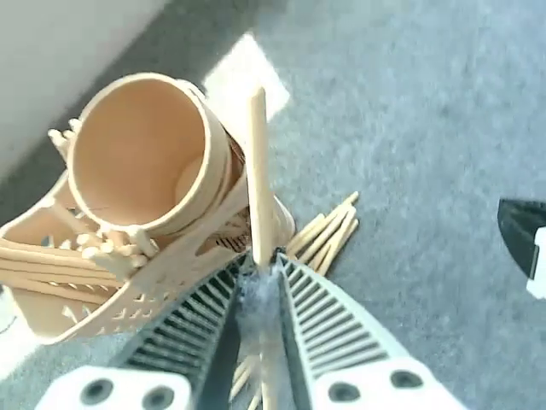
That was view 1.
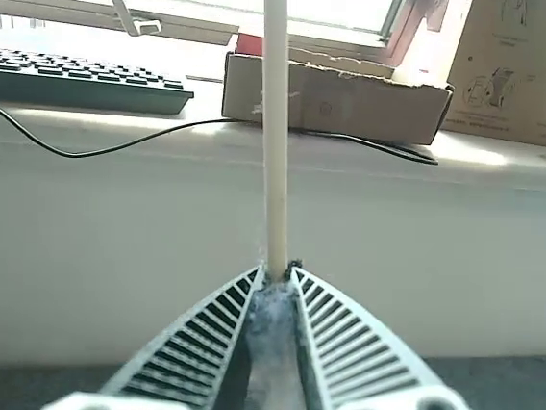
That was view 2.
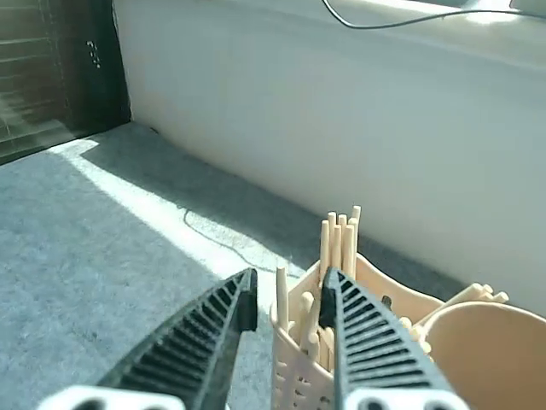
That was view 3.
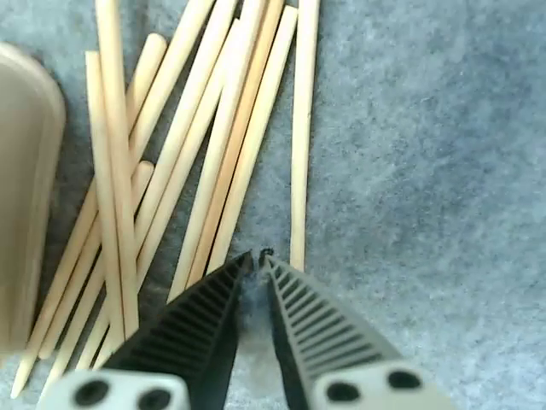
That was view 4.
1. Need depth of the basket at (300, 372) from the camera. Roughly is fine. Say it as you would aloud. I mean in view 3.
nineteen centimetres
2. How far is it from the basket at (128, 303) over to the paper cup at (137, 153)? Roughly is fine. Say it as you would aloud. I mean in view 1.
eight centimetres
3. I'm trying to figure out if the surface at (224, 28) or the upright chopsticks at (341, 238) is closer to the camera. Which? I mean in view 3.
the upright chopsticks at (341, 238)
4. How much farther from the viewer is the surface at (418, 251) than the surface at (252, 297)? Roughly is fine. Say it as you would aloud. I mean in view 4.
three centimetres
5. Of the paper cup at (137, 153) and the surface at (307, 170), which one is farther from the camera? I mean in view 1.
the surface at (307, 170)
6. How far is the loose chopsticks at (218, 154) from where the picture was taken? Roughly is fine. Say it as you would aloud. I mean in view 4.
thirteen centimetres
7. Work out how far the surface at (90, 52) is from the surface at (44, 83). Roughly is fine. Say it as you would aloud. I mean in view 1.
six centimetres
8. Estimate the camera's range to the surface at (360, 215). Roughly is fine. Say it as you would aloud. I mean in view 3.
forty-nine centimetres
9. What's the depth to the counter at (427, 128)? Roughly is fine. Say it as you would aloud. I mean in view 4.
thirteen centimetres
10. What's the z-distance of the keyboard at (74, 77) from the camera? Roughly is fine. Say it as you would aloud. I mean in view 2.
thirty-three centimetres
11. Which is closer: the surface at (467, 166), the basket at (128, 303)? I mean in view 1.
the basket at (128, 303)
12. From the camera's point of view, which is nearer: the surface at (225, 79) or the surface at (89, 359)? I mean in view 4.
the surface at (225, 79)
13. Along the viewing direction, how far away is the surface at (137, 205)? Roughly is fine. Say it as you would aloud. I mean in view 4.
fourteen centimetres
